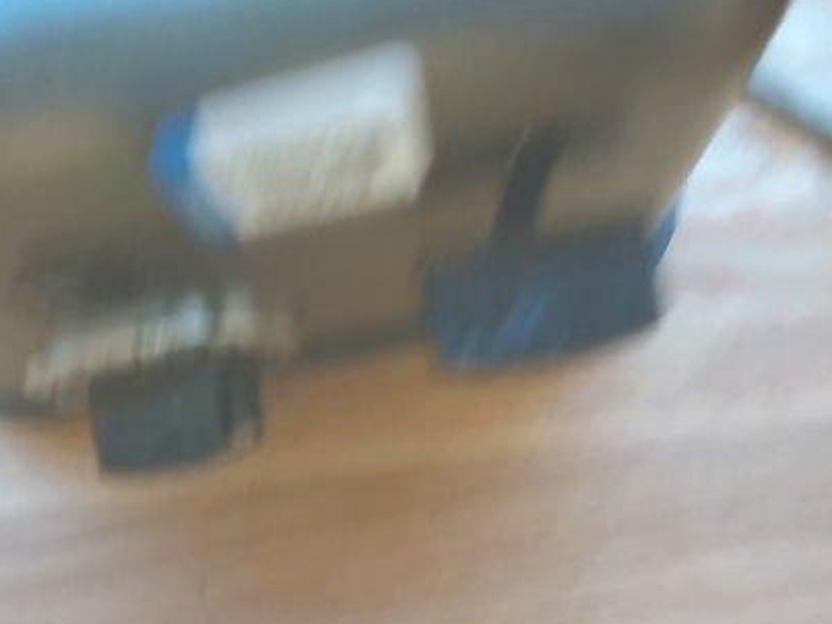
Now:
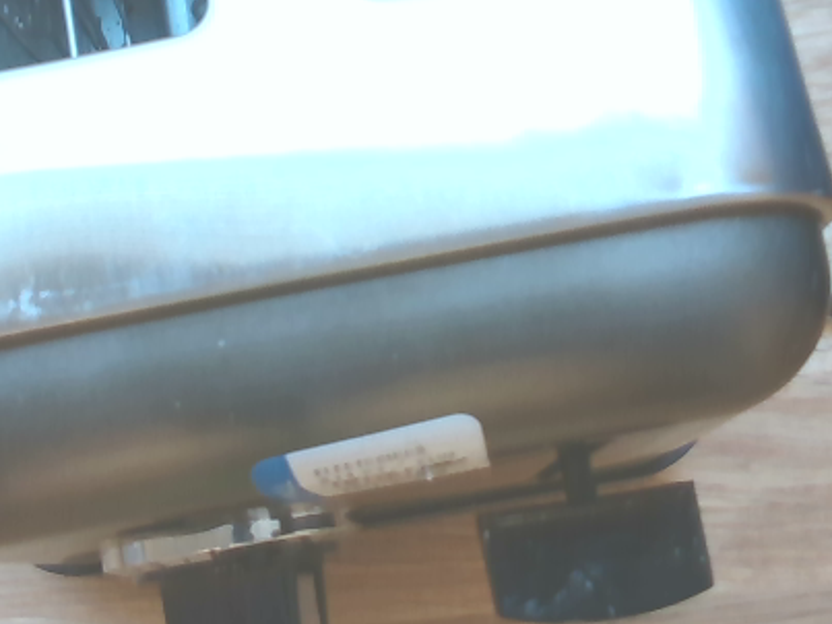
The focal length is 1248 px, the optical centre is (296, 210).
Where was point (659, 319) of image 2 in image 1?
out of view
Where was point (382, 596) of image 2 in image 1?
[333, 443]
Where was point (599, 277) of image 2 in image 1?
out of view
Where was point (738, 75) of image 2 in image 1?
out of view
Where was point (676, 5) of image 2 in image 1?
out of view
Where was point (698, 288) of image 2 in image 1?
out of view
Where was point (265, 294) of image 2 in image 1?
out of view
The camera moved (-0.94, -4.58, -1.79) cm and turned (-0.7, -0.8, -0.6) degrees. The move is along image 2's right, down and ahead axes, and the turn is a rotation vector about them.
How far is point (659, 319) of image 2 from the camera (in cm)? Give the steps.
Match in image 1: out of view, so can't triangulate
Estimated depth ≈ 16.5 cm
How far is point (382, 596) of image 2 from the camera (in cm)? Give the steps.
Match in image 1: (333, 443)
Lens distortion: small
Corrected for the turn = (333, 443) rotated by (0.7, 0.8, 0.6) degrees = (348, 428)
Disparity in y = 428 - 596 = -168 px
Pixels from centre = 428 - 210 = 218 px
Depth = (focal length · move down - pixels from centre · move ahead) / disparity = (1248 · (-4.58) - 218 · (-1.79)) / (-168) = (-5715.84 - (-390.22)) / (-168) = -5325.62 / (-168) = 31.7 cm
